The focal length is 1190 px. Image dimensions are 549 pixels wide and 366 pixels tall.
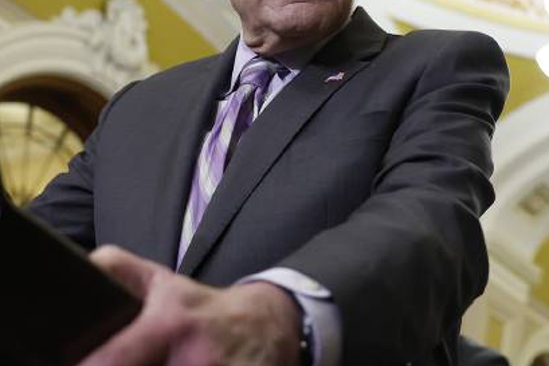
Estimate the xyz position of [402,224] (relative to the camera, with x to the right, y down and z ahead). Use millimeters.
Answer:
(109, 36, 1014)

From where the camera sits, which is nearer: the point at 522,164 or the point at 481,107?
the point at 481,107

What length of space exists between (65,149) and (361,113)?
16.9 ft

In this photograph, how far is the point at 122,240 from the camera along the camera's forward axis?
141 centimetres

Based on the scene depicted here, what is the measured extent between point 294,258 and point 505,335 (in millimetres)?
8795

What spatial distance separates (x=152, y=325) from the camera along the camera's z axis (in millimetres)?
707

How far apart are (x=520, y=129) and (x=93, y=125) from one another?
3415 millimetres

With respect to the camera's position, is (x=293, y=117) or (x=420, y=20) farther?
(x=420, y=20)

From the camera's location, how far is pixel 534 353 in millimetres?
10111

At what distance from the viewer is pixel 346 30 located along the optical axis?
1.55m

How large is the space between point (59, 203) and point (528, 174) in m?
7.29

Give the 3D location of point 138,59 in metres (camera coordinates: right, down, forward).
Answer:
(-0.71, -0.65, 6.29)

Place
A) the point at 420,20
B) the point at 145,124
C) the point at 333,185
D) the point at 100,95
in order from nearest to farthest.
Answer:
the point at 333,185, the point at 145,124, the point at 100,95, the point at 420,20

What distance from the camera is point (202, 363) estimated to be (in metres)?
0.73

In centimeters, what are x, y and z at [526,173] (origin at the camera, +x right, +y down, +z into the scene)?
(183, -7, 859)

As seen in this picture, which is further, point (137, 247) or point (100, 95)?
point (100, 95)

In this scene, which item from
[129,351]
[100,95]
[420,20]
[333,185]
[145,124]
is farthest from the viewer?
[420,20]

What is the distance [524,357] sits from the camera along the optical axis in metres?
9.85

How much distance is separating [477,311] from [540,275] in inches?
36.6

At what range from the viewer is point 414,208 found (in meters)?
1.06

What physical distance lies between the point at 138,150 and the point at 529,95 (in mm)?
7105

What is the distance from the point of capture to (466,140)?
126cm

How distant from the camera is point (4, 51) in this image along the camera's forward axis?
18.2 ft
